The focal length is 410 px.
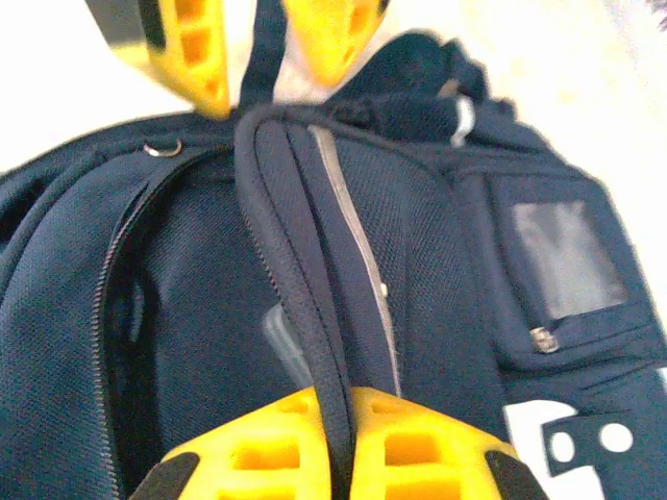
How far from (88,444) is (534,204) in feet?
0.880

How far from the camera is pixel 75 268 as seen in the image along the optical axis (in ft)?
0.407

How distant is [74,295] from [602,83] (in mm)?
556

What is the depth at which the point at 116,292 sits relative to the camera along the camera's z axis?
0.125 metres

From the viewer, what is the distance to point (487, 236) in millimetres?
239

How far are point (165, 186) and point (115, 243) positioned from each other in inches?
0.99

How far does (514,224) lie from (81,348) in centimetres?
23.4

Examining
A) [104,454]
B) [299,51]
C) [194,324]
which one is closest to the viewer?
[104,454]

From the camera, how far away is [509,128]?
0.301m

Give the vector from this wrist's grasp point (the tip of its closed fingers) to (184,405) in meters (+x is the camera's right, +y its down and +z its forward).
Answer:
(-0.046, 0.011, 0.032)

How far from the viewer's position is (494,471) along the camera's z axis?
0.059m

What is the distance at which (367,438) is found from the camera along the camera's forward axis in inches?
2.69

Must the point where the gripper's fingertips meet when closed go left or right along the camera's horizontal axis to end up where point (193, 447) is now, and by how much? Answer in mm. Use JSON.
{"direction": "left", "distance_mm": 23}

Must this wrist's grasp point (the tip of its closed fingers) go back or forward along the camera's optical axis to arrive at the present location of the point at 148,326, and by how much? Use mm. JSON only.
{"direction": "forward", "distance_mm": 34}

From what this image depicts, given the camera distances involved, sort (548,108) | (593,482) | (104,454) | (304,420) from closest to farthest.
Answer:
(304,420), (104,454), (593,482), (548,108)

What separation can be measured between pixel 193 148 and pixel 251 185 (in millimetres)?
75

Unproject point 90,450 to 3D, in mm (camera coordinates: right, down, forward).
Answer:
(-66, 53, 110)

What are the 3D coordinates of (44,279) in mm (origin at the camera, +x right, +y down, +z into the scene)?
(-85, 7, 120)

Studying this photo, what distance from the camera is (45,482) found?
0.107 metres

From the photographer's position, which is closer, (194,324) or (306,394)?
(306,394)

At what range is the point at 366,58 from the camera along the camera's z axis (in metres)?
0.335

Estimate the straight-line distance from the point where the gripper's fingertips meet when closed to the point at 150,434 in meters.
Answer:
0.063

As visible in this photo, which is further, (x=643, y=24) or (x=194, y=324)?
(x=643, y=24)

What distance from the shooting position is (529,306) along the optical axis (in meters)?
0.232

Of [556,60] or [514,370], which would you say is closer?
[514,370]

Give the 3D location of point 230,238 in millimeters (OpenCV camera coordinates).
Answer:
(-36, -6, 144)

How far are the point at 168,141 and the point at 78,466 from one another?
10.8cm
